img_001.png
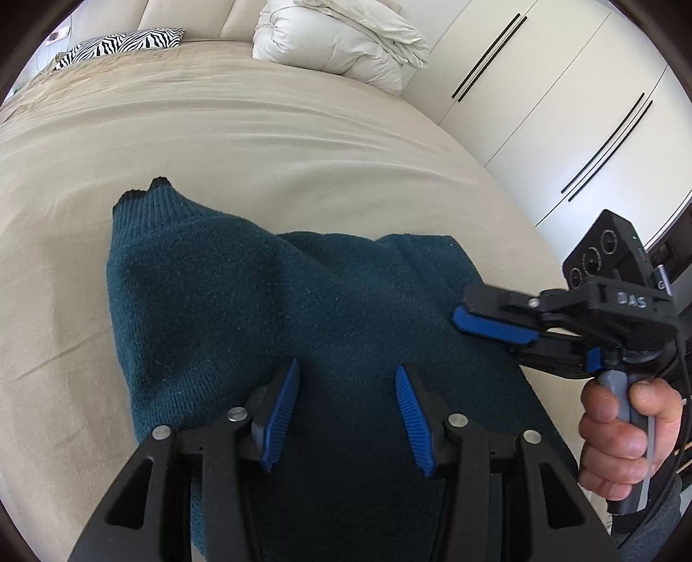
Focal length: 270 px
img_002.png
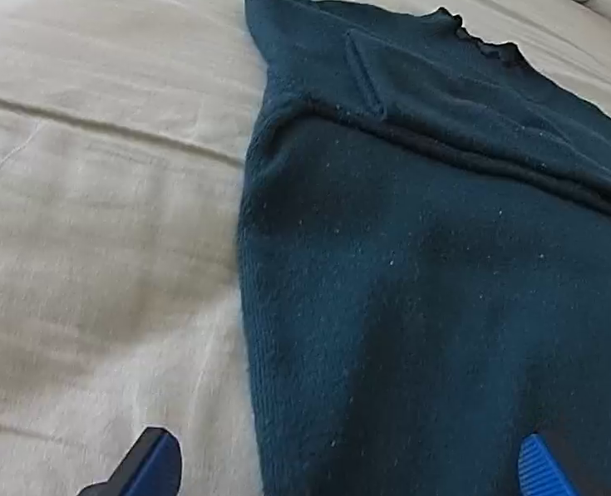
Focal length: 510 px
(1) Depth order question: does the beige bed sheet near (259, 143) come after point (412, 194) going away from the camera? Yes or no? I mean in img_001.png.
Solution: No.
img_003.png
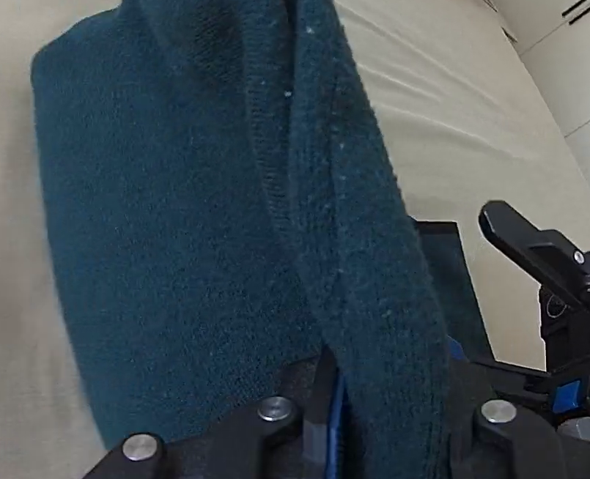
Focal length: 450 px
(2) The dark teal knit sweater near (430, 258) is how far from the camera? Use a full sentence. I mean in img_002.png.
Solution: The distance from the camera to the dark teal knit sweater near (430, 258) is 230 mm.
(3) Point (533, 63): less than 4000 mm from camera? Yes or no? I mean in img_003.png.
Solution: Yes.
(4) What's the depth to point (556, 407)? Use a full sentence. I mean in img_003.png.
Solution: The camera is separated from point (556, 407) by 191 mm.
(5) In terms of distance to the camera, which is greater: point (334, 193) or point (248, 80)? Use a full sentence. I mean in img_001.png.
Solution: Between point (334, 193) and point (248, 80), the one lying at greater depth is point (248, 80).
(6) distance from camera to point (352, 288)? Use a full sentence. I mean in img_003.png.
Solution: The estimated depth of point (352, 288) from the camera is 90 mm.
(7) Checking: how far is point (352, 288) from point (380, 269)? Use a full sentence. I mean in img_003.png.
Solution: The direct distance between point (352, 288) and point (380, 269) works out to 7 mm.
